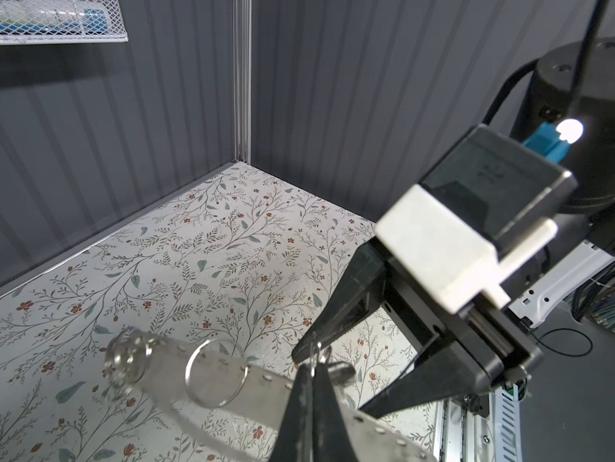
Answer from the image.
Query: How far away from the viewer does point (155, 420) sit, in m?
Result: roughly 0.355 metres
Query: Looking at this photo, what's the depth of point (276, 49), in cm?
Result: roughly 69.3 centimetres
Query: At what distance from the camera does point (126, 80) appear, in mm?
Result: roughly 515 millimetres
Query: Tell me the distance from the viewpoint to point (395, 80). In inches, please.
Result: roughly 23.6 inches
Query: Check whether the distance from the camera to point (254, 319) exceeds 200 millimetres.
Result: yes
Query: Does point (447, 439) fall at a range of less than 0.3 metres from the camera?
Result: no
